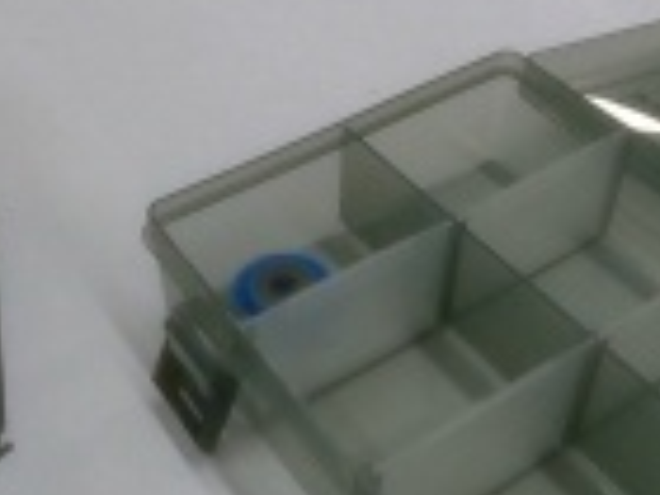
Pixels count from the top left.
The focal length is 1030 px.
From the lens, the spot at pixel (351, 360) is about 27.5 centimetres away.
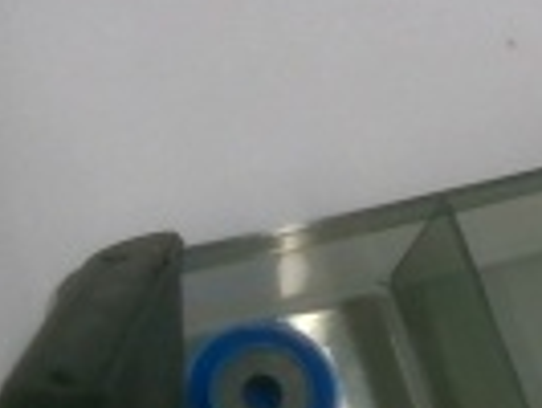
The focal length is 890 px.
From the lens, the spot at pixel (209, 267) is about 14.0 centimetres away.
